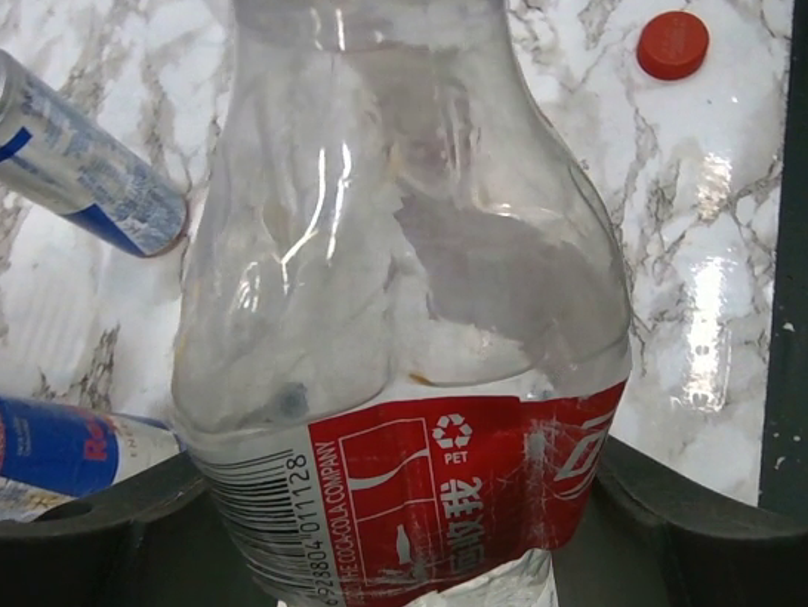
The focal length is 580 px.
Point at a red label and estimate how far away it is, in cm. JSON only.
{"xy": [443, 489], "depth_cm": 7.4}
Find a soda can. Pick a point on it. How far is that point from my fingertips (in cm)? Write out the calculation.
Where the fingertips would meet: pixel (420, 403), depth: about 14.9 cm
Soda can: pixel (31, 141), depth: about 26.0 cm
Forward = object depth - fingertip depth = 26.0 - 14.9 = 11.1 cm
Right of the fingertips: about -18.1 cm
Down from the fingertips: about -10.4 cm
Straight-line distance = sqrt(forward^2 + right^2 + down^2) = sqrt(11.1^2 + (-18.1)^2 + (-10.4)^2) = 23.6 cm
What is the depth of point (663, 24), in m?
0.339
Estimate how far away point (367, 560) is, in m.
0.077
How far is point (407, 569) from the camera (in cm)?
7.9
